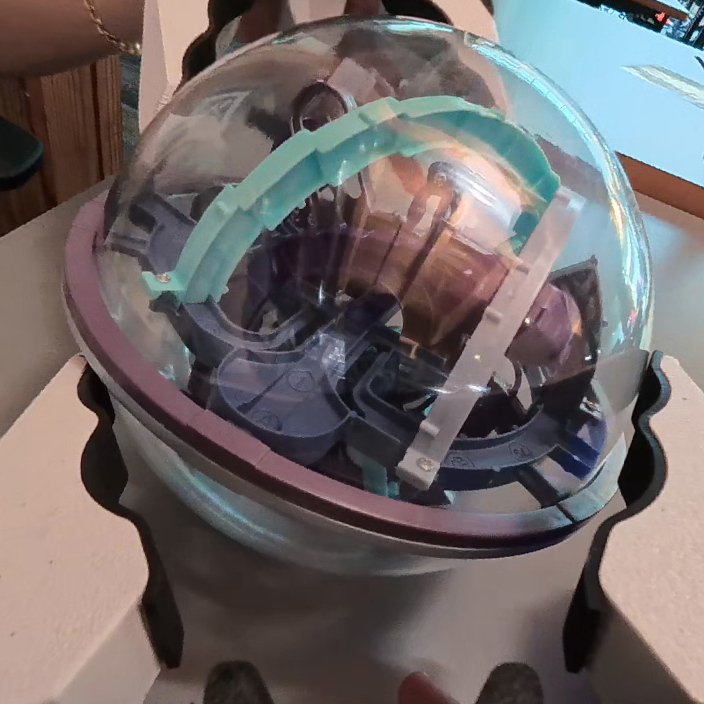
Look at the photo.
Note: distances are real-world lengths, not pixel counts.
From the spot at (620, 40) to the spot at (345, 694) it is 138 cm.
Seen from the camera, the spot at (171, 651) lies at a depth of 8 cm.
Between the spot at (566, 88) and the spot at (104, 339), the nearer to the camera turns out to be the spot at (104, 339).
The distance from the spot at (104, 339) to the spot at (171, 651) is 6 cm.
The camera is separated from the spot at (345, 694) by 16 cm.
